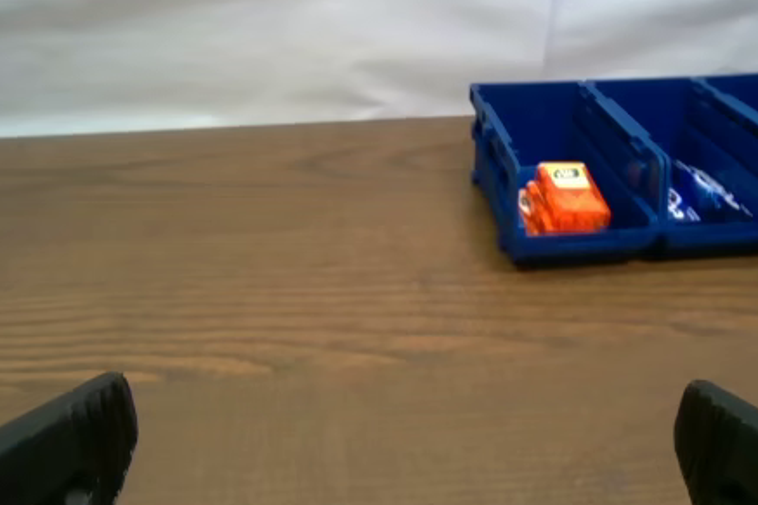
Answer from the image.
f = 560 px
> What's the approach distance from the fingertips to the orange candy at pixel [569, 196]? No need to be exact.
Still 28 centimeters.
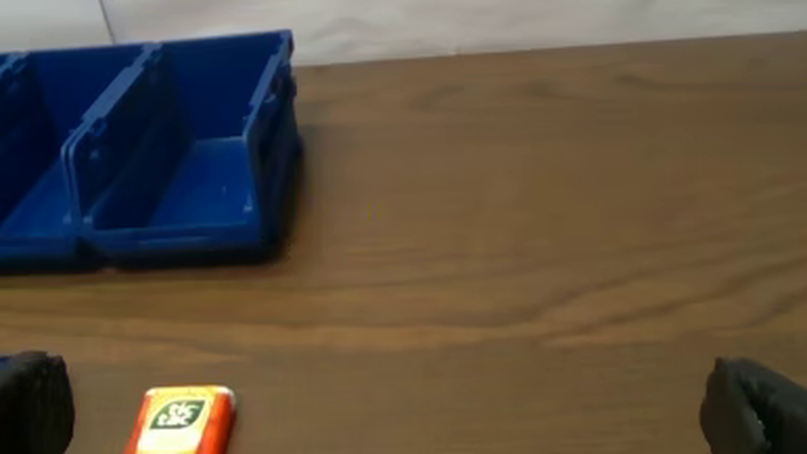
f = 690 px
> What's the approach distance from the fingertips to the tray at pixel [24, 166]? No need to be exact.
Still 33 centimeters.
